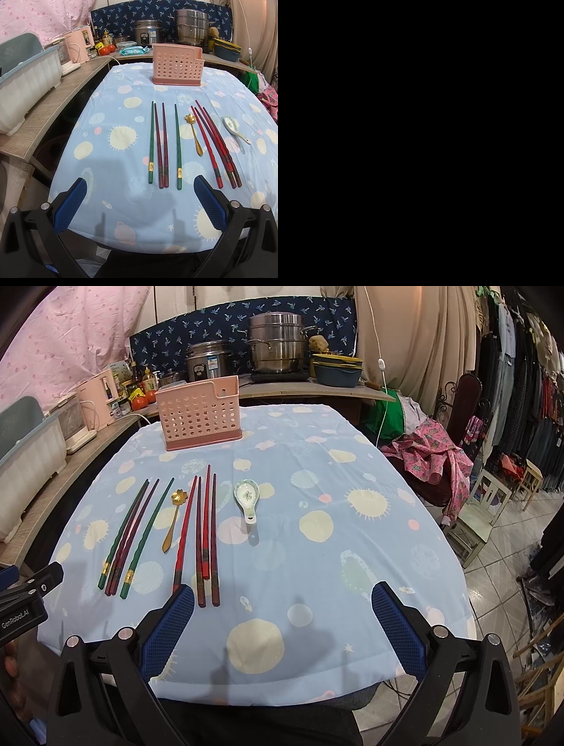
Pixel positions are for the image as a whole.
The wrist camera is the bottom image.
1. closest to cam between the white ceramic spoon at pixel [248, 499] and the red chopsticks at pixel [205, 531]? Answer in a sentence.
Looking at the white ceramic spoon at pixel [248, 499] and the red chopsticks at pixel [205, 531], what sits nearer the lens is the red chopsticks.
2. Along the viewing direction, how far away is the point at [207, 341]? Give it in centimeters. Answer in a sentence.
The z-distance from the camera to the point at [207, 341] is 81.7 centimeters.
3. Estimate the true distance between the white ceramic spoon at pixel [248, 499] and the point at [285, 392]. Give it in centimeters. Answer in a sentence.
The distance separating the white ceramic spoon at pixel [248, 499] and the point at [285, 392] is roughly 63.5 centimeters.
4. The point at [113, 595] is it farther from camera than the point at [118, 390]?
nope
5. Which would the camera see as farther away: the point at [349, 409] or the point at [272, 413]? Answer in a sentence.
Comparing the point at [349, 409] with the point at [272, 413], the object at greater depth is the point at [349, 409].
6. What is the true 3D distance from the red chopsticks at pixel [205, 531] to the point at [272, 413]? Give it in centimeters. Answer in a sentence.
The estimated distance from the point at [272, 413] to the red chopsticks at pixel [205, 531] is 46.9 centimeters.
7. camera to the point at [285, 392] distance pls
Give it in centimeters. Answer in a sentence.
In camera coordinates, the point at [285, 392] has a depth of 76.0 centimeters.
